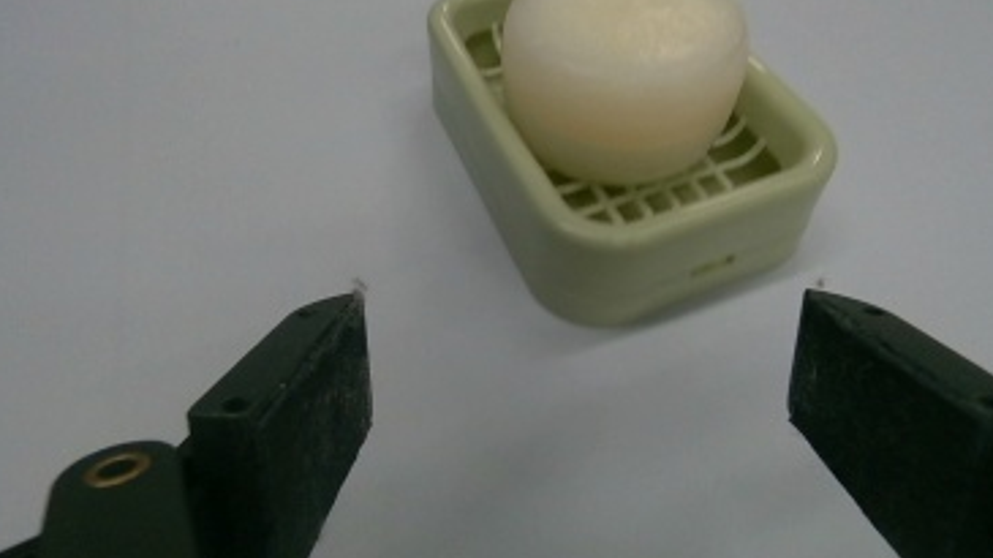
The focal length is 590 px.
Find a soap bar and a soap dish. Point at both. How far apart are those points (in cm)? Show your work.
Soap bar: pixel (627, 36), depth ≈ 14.7 cm
Soap dish: pixel (621, 249), depth ≈ 13.8 cm
Difference in the image plane ≈ 5.4 cm
Depth difference = 14.7 - 13.8 = 0.9 cm
Distance = √(difference in the image plane² + depth difference²) = √(5.4² + 0.9²) = 5.5 cm
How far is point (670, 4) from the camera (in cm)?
15.1
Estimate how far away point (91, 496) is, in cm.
5.6
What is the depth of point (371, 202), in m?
0.18
